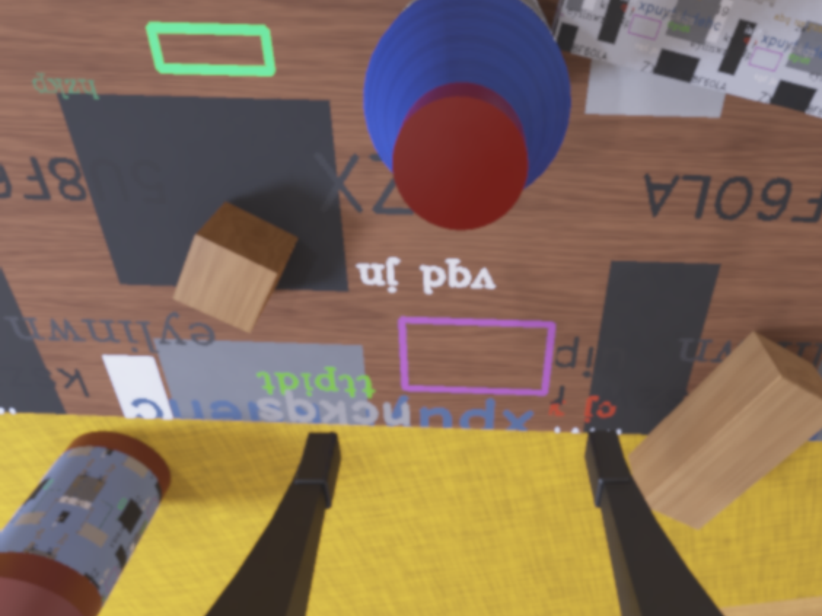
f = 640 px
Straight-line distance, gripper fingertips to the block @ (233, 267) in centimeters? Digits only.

18.4

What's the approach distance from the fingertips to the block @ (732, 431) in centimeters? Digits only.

13.2

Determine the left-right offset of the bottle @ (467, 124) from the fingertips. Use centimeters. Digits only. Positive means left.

-0.1

